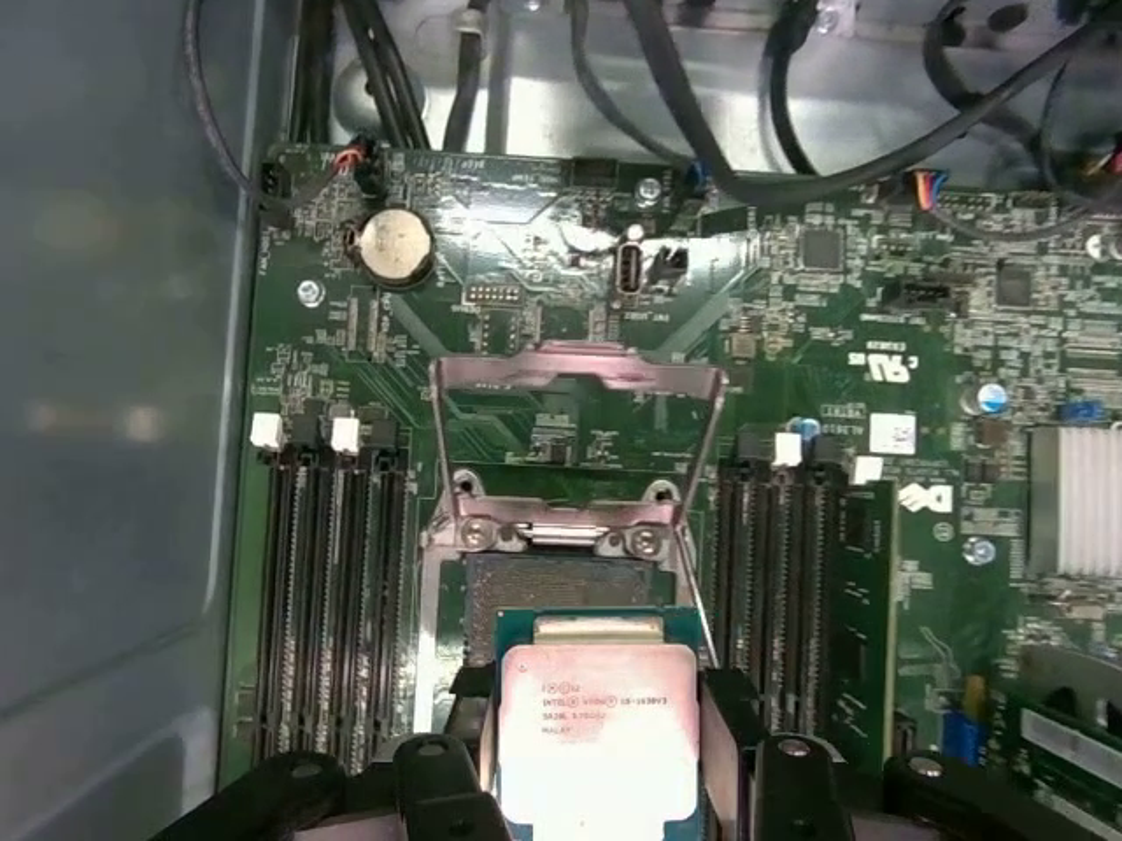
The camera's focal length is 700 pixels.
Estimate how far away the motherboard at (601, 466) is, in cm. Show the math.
Actual size ≈ 24.4 cm
Edge pixels: (242, 466), (1107, 466)
Size in the image = 1107 - 242 = 865 px
Distance = focal length * actual size / size in the image = 700 * 24.4 / 865 = 19.7 cm
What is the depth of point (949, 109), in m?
0.223
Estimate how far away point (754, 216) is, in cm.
20.5
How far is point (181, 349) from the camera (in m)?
0.167
